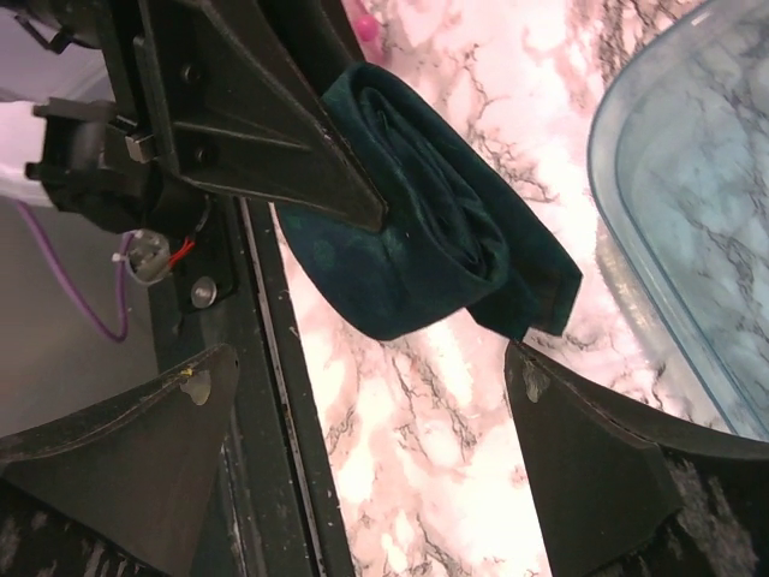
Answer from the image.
forward TCP travel left to the translucent blue plastic tub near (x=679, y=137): 18.6 centimeters.
side offset from the gripper to the translucent blue plastic tub: Right: 19.5 centimeters.
